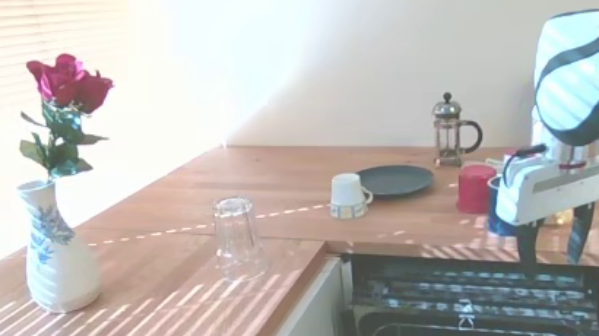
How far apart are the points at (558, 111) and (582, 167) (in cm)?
17.9
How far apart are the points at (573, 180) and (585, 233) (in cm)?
9.7
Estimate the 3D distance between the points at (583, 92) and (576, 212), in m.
0.29
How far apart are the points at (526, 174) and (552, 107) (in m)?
0.14
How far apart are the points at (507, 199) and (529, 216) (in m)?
0.04
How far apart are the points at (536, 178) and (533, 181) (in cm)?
0.5
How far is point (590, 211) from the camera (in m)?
0.82
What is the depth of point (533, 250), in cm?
79.0
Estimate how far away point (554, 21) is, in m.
0.69
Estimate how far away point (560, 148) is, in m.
0.73
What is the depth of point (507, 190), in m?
0.74
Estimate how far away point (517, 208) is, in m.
0.74
